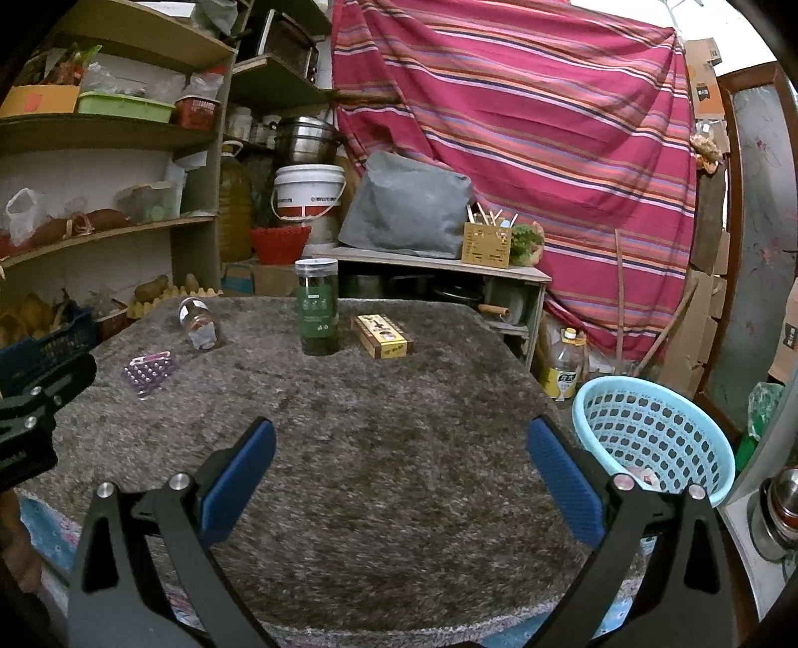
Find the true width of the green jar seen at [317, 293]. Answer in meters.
0.056 m.
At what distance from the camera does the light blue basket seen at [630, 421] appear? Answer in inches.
14.0 in.
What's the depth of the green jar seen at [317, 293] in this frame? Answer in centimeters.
38.9 cm.
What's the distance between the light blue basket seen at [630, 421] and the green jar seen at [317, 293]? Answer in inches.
19.6 in.
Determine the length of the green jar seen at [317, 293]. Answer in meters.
0.132 m.
